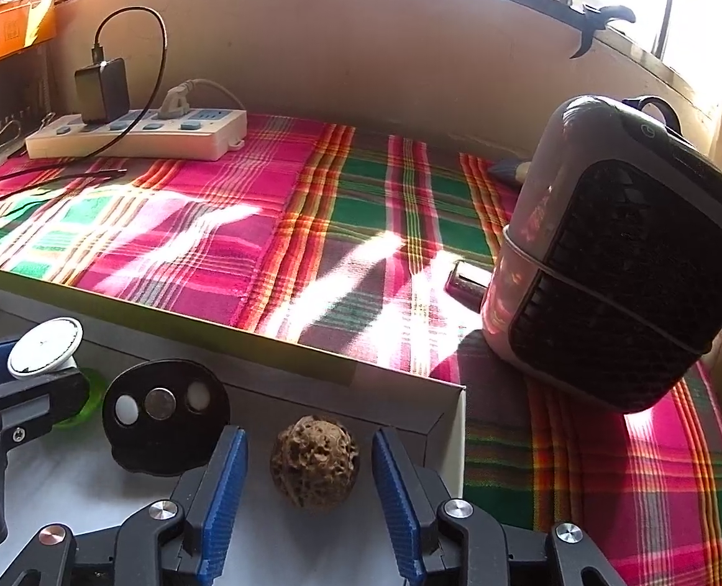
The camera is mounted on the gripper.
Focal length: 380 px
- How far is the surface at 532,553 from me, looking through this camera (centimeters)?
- about 6.4 cm
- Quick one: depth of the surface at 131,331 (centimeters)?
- about 13.0 cm
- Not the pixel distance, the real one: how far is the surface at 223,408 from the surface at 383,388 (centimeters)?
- about 5.5 cm
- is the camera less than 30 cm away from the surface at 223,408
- yes
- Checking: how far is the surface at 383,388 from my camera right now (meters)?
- about 0.127 m
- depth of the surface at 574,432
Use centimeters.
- about 15.7 cm
